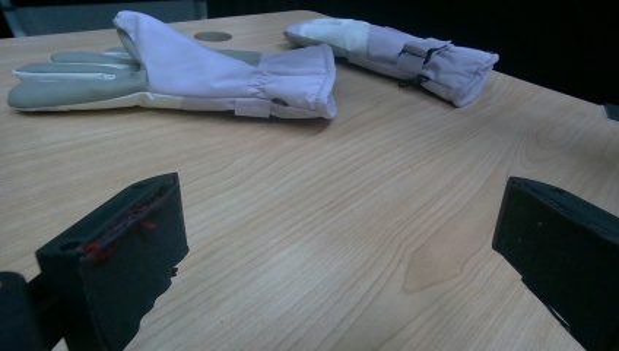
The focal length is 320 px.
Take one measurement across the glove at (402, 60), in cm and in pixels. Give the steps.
Actual size ≈ 23.2 cm
Edges: (287, 29), (483, 82)
Size in pixels = √((483 - 287)² + (82 - 29)²) = 203 px
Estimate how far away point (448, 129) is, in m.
0.276
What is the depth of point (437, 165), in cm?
23.0
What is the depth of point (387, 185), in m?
0.207
